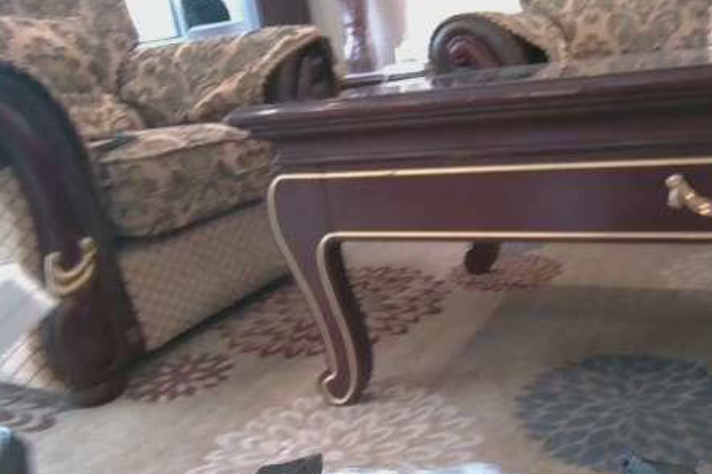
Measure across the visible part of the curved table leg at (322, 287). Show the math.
True size ≈ 39.0 cm
Edge pixels: (290, 181), (356, 399)
Size in pixels = √((356 − 290)² + (399 − 181)²) = 228 px
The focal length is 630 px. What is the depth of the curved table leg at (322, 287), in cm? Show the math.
Depth = focal length × true size ÷ size in pixels = 630 × 39.0 ÷ 228 = 107.8 cm
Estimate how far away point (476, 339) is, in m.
1.323
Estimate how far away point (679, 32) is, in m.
2.239
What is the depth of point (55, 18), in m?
1.686
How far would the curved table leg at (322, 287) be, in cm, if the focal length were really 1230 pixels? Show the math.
Depth = focal length × true size ÷ size in pixels = 1230 × 39.0 ÷ 228 = 210.4 cm
